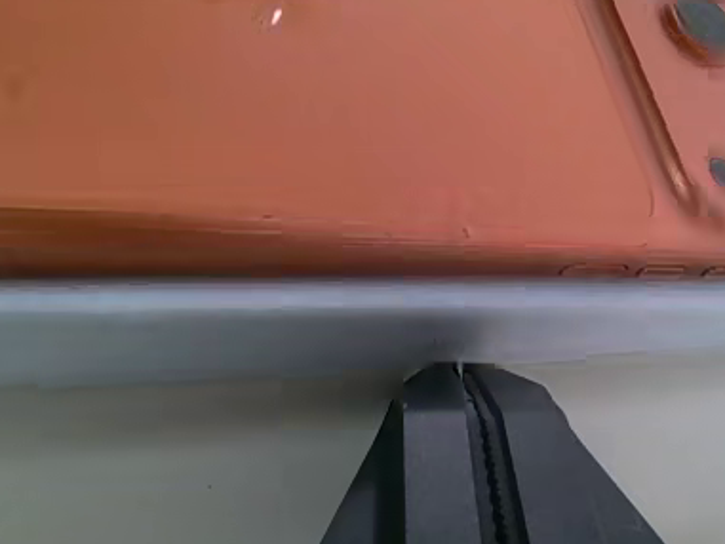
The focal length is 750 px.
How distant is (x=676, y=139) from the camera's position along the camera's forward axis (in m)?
0.12

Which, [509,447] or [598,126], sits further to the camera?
[598,126]

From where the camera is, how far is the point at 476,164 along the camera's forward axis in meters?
0.10

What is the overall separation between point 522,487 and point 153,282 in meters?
0.04

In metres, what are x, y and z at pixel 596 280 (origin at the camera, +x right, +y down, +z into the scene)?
(0.033, 0.001, 0.105)

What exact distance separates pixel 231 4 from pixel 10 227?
0.130ft

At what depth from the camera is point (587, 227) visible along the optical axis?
104mm

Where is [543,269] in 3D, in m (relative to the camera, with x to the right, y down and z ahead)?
(0.024, 0.000, 0.101)

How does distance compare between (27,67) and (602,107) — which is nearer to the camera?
(27,67)

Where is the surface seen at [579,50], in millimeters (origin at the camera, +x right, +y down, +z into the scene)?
(34, -35, 120)

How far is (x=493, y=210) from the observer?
0.318 feet

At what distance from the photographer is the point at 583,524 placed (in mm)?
62

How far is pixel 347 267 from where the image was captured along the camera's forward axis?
84 millimetres

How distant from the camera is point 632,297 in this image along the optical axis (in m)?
0.10

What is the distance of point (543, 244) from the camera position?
10.0 centimetres

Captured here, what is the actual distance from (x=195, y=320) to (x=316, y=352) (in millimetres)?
17

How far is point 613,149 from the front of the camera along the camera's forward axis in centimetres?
11.2

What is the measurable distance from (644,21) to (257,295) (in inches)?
3.47

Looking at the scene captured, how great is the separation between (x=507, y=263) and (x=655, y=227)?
2.4 cm

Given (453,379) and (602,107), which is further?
(602,107)
